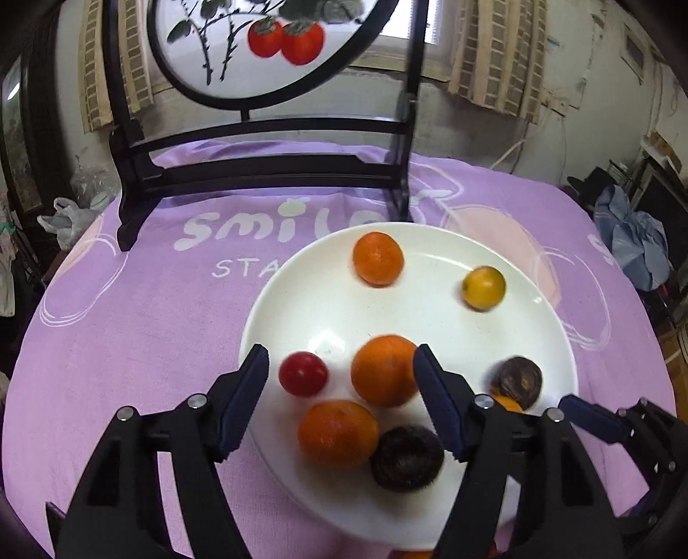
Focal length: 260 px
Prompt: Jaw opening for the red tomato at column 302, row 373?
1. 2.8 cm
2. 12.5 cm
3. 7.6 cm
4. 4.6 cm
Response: 1.

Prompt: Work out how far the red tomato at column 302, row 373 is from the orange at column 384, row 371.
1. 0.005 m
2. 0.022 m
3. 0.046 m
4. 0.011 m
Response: 3.

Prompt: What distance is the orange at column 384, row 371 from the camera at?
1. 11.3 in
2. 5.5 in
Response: 2.

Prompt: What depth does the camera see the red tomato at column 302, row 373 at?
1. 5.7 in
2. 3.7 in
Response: 1.

